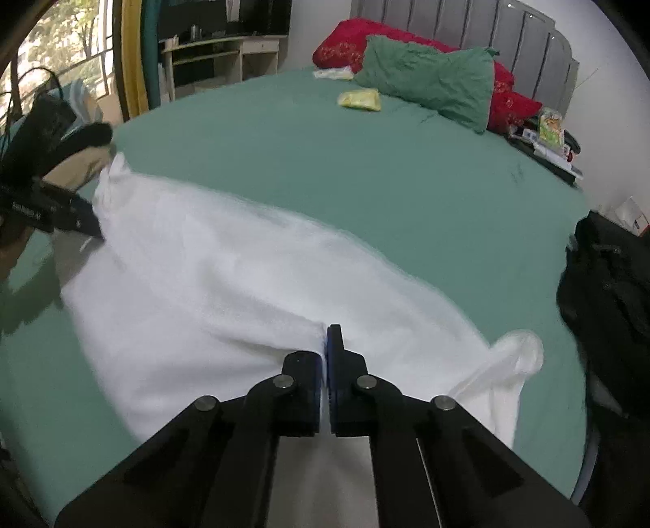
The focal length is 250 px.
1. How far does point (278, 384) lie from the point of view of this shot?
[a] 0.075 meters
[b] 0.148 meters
[a] 0.075 meters
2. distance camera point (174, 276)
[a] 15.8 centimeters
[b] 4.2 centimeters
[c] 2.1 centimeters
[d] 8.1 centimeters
[a] 15.8 centimeters
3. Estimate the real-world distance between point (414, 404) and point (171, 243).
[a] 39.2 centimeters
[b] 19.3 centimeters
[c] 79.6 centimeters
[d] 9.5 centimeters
[b] 19.3 centimeters
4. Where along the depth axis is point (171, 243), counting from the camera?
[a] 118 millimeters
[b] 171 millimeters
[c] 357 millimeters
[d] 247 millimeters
[b] 171 millimeters
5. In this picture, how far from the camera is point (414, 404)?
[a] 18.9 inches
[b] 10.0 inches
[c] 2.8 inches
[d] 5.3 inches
[c] 2.8 inches
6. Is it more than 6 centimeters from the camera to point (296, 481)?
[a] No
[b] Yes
[b] Yes
